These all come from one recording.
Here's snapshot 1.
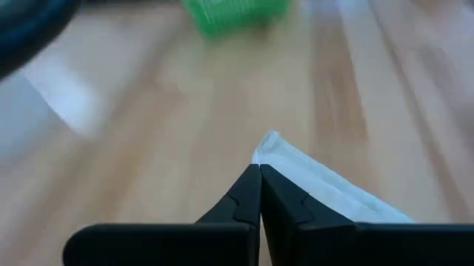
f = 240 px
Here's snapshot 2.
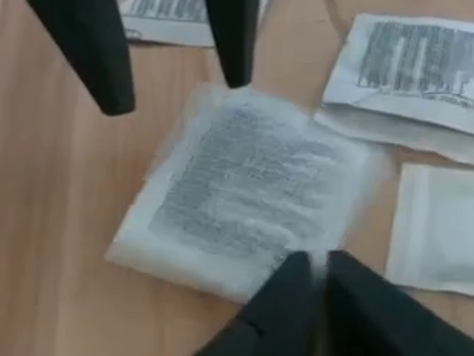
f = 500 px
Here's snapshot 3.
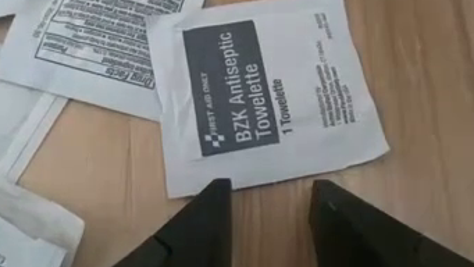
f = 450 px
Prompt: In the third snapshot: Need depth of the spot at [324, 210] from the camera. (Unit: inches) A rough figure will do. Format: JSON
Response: {"value_in": 4}

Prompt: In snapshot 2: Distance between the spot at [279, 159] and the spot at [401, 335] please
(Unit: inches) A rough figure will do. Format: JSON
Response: {"value_in": 3}

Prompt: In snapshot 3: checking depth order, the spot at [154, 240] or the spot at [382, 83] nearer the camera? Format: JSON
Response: {"value": "spot at [154, 240]"}

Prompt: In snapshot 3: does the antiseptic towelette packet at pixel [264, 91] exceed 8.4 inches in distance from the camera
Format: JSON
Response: {"value": false}

